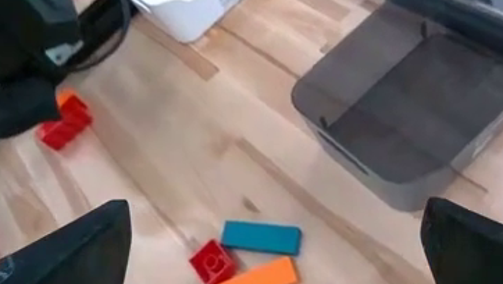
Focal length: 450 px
Input: The red cube located at <213, 262> is the destination. Which way should the grey bin located at <430, 78> be pushed: left or right?
Options: left | right
Output: left
Input: If the orange bar located at <271, 276> were picked up and set down at the grey bin located at <430, 78>, which way would it have moved across the image: left or right?
Options: left | right
Output: right
Input: Taking the blue block located at <268, 238> as the fixed target, in which direction, right or left, must the grey bin located at <430, 78> travel within the frame?
Options: left | right
Output: left
Input: In screen terms, is the grey bin located at <430, 78> up or down from the orange bar located at <271, 276>?
Options: up | down
Output: up
Input: Within the camera frame, is the red cube located at <213, 262> situated up or down from the grey bin located at <430, 78>?
Options: up | down
Output: down
Input: Should the gripper move down or up in the image if it needs to back off from the blue block located at <268, 238>?
Options: down | up
Output: up
